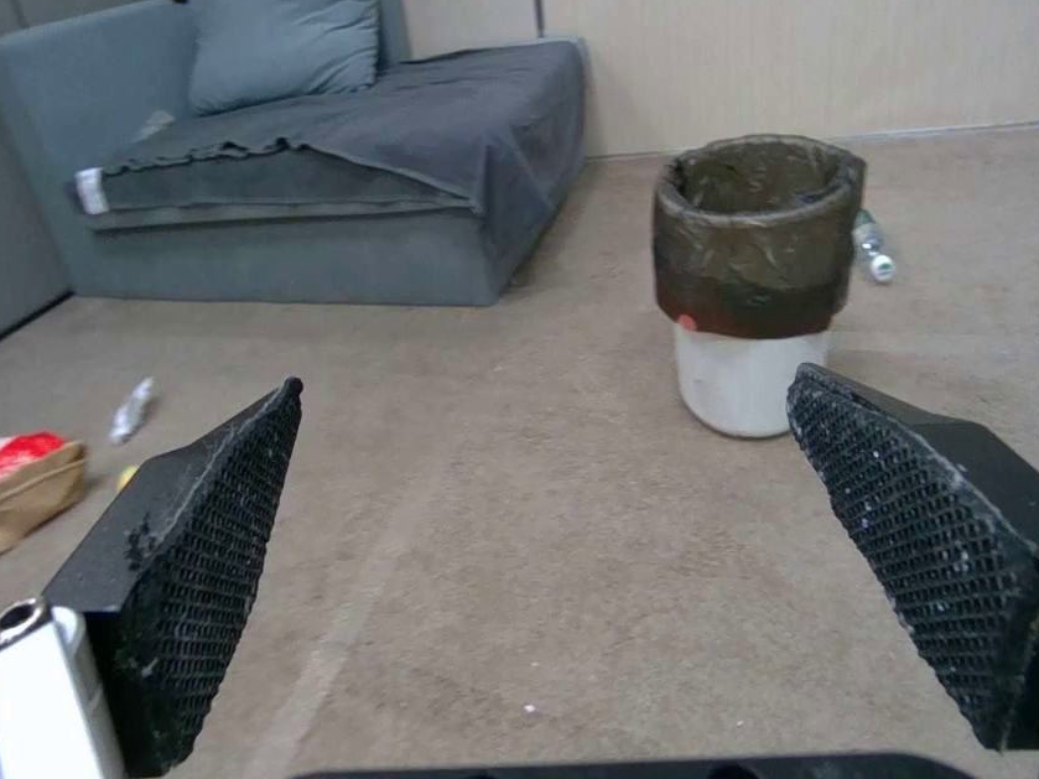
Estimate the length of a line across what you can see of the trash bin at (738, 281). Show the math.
True size ~ 23.5 cm
Edges: (654, 268), (845, 298)
Size in pixels = sqrt((845 - 654)**2 + (298 - 268)**2) = 193 px
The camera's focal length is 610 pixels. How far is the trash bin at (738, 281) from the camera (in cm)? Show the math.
Depth = focal length * true size / size in pixels = 610 * 23.5 / 193 = 74.3 cm
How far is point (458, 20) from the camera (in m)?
1.839
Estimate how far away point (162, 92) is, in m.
1.832
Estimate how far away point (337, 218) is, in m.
1.296
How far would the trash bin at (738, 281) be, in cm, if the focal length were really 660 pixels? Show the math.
Depth = focal length * true size / size in pixels = 660 * 23.5 / 193 = 80.4 cm
